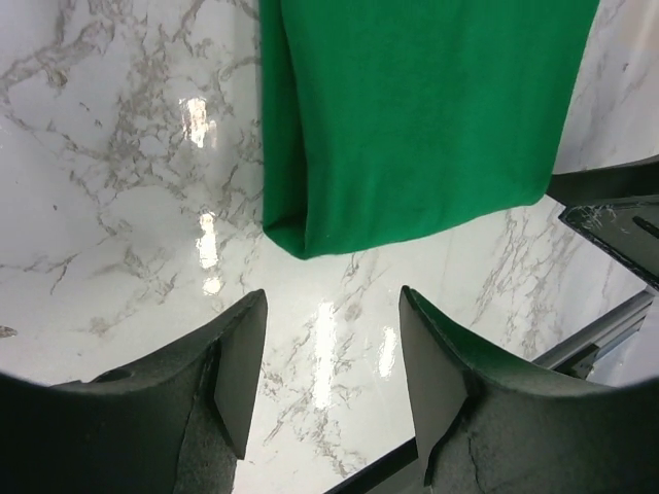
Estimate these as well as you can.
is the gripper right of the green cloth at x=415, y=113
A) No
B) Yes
A

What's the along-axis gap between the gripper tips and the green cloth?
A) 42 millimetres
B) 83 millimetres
B

